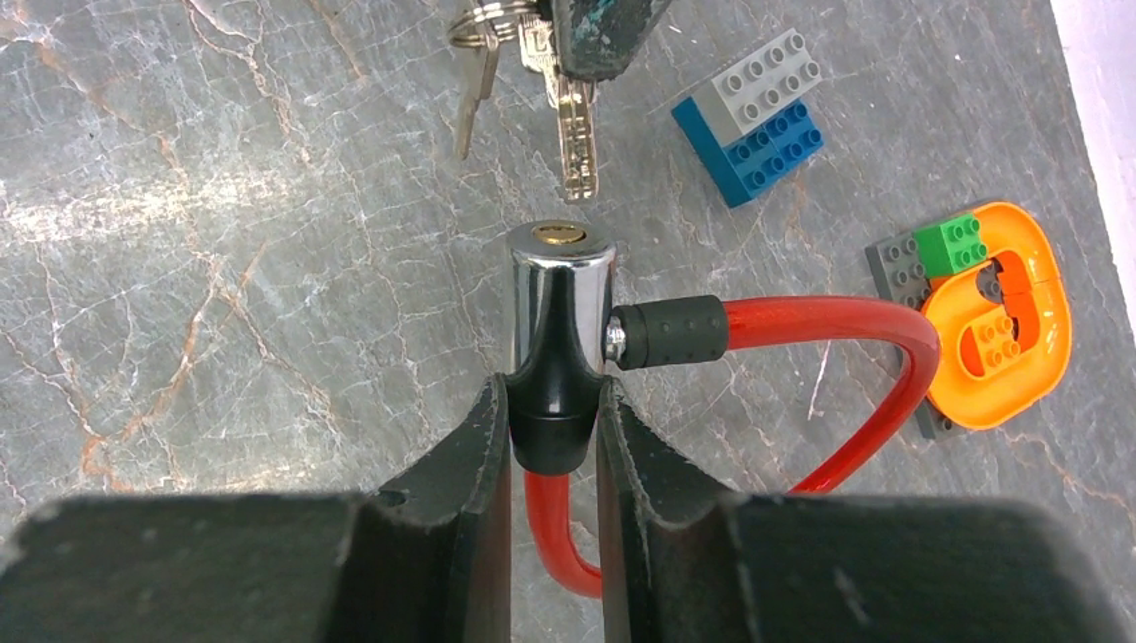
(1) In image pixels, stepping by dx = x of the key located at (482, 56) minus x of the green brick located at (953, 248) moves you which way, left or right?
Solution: Left
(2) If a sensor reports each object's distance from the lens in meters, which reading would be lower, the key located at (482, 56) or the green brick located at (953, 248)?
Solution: The key
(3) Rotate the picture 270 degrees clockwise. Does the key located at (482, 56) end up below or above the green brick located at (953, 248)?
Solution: Below
